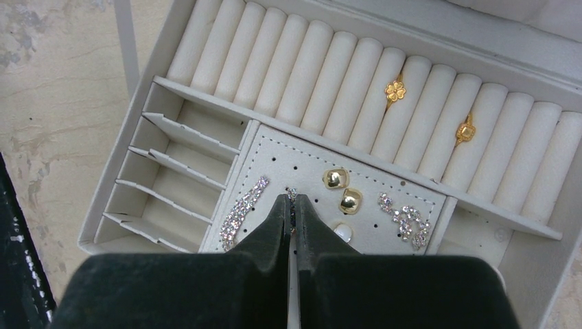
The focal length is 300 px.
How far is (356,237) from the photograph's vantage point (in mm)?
150

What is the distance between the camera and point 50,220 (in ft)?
0.840

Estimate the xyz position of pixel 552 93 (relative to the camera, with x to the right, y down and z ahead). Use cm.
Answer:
(12.4, -3.7, 14.2)

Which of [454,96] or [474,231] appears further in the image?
[474,231]

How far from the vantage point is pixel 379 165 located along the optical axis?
14.9 cm

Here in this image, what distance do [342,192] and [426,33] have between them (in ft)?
0.290

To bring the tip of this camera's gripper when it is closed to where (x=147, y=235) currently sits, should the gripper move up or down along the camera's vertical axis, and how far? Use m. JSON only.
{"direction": "down", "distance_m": 0.021}

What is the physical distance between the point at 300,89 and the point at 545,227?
0.452ft

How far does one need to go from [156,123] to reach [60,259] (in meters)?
0.181

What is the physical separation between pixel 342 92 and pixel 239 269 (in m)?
0.141

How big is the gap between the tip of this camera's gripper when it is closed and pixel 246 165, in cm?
3.1

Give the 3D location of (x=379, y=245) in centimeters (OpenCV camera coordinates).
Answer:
(4.2, 3.8, 14.9)

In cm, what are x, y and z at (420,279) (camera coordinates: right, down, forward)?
(1.3, 1.2, 3.2)

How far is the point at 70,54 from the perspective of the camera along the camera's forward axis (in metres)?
0.258

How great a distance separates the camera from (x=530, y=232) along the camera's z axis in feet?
0.484

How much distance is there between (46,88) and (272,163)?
24.3 cm

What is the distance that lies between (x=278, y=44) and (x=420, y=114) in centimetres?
8.5

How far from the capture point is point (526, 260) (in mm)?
152

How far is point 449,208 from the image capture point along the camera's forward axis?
5.64 inches

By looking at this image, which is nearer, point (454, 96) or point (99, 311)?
point (99, 311)

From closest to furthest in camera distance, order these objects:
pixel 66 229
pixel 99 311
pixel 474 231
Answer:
pixel 99 311 < pixel 474 231 < pixel 66 229

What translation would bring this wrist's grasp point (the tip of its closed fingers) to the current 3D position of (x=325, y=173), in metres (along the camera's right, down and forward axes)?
(0.016, -0.013, 0.003)

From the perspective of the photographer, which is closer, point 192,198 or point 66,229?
point 192,198

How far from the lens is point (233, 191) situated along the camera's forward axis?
0.156 metres

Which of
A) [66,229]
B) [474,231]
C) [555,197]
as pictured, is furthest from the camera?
[66,229]

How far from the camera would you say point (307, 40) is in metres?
0.163

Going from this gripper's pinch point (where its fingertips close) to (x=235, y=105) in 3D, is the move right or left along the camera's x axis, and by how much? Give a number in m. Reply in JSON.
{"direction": "left", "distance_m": 0.030}
